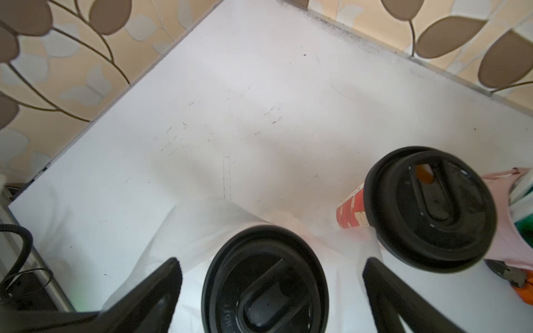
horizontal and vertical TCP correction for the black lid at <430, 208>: 11.4 centimeters right / 0.0 centimeters up
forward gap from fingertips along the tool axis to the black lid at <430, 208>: 4.5 centimeters
